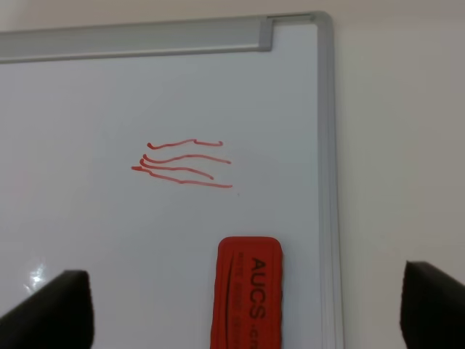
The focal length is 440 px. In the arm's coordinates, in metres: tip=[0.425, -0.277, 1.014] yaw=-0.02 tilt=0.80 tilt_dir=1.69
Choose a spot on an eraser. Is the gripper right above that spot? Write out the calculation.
Eraser: at (248, 290)
Where the gripper would land: (273, 334)
Gap right in the image: about -0.020 m
Gap up in the image: about 0.036 m
Image right, in the arm's axes = (cos(yaw), sin(yaw)) = (cos(-0.02), sin(-0.02)) = (1.000, -0.020)
Image up, in the arm's axes = (-sin(yaw), cos(yaw)) = (0.020, 1.000)
Move = gap right * image right + gap up * image up = -0.020 * (1.000, -0.020) + 0.036 * (0.020, 1.000) = (-0.019, 0.036) m
Goal = tip + move = (0.425, -0.277) + (-0.019, 0.036) = (0.406, -0.241) m
Length of the move = sqrt((-0.019)^2 + 0.036^2) = 0.041 m
Lined up (within 0.02 m)? 0.041 >= 0.02, so no
